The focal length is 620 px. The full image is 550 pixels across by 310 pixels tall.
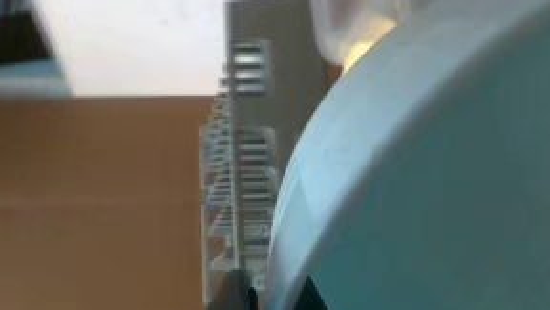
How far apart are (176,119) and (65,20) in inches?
14.43

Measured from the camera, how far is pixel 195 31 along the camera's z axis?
96.8 cm

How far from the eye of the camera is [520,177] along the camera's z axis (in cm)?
13.2

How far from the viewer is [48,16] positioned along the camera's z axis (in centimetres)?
89.8

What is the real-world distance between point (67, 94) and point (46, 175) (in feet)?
0.541

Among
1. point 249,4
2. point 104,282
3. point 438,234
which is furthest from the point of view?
point 104,282

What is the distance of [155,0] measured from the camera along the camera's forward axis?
0.864 metres

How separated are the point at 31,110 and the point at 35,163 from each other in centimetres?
10.9

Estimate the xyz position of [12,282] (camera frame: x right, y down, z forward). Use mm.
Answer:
(-482, 231, 1143)

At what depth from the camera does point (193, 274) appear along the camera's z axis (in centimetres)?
116.3

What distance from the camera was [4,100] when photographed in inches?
47.65

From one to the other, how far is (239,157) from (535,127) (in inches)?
19.07

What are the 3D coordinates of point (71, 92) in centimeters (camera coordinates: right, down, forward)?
(-40.9, -12.5, 122.5)

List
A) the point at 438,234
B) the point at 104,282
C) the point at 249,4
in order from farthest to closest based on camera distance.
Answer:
the point at 104,282, the point at 249,4, the point at 438,234

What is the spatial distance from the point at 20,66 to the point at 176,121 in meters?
0.337

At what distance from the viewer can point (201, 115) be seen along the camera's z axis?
4.068 ft

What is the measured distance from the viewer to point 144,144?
1218 mm

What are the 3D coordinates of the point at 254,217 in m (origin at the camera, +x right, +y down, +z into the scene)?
(-0.020, 0.057, 0.594)

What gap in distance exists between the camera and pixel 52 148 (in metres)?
1.201

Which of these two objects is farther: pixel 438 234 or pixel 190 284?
pixel 190 284

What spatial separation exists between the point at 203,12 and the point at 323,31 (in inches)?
27.61
